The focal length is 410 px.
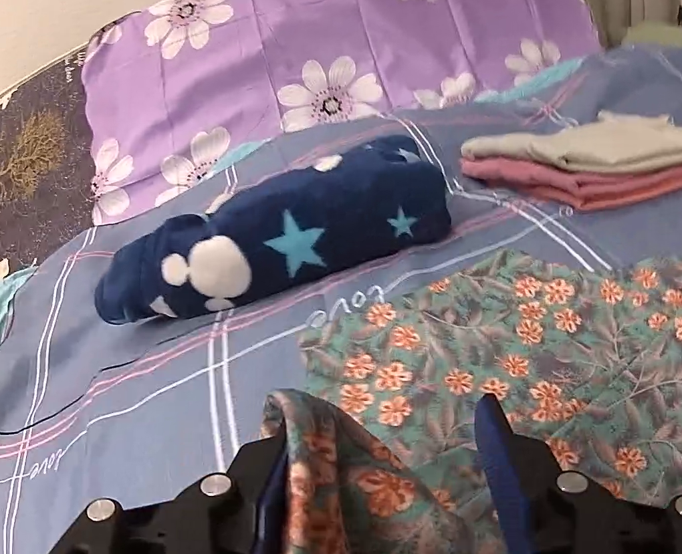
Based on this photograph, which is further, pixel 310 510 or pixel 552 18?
pixel 552 18

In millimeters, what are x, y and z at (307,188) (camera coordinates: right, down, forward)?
(-32, -81, 374)

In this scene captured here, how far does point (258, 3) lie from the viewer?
866 mm

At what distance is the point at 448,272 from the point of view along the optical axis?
1.080ft

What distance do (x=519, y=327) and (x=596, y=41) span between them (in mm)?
1238

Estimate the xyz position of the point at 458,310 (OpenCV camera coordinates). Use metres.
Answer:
(0.086, 0.024, 0.295)

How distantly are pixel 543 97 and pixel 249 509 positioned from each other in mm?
890

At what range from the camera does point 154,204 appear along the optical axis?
2.834 ft

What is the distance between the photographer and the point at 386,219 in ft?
1.178

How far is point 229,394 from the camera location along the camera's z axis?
0.296m

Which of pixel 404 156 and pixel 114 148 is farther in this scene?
pixel 114 148

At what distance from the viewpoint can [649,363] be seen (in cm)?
21.0

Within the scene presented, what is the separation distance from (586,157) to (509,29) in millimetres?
882

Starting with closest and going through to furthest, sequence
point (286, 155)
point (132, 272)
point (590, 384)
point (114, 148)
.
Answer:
point (590, 384) < point (132, 272) < point (286, 155) < point (114, 148)

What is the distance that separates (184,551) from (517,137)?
0.460 meters

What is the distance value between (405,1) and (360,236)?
88.6cm

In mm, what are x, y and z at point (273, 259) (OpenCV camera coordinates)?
(-62, -16, 374)

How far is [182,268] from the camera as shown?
38.0 cm

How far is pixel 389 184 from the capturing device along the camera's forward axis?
358 millimetres

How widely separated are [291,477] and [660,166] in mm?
442

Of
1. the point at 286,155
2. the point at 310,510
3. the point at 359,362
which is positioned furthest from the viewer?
the point at 286,155

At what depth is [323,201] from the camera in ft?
1.195

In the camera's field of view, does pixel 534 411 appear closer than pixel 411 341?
Yes
